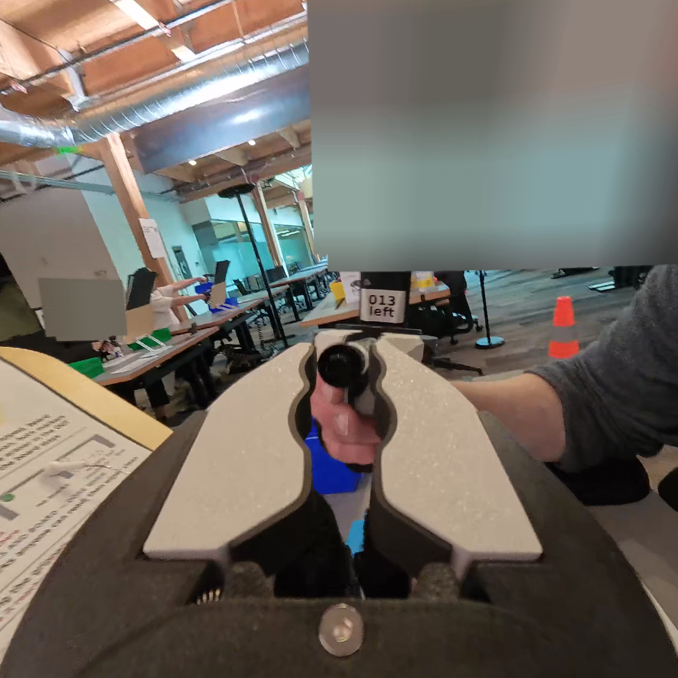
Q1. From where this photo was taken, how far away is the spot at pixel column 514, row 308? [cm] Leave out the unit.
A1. 396.2

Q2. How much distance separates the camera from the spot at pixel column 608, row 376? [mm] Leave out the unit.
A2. 371

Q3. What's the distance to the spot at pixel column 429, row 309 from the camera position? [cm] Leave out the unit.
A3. 236.6

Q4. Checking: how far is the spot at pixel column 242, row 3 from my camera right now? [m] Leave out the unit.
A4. 3.660

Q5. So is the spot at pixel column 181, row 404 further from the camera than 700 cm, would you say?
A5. no

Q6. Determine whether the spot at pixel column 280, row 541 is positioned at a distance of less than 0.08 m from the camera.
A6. yes

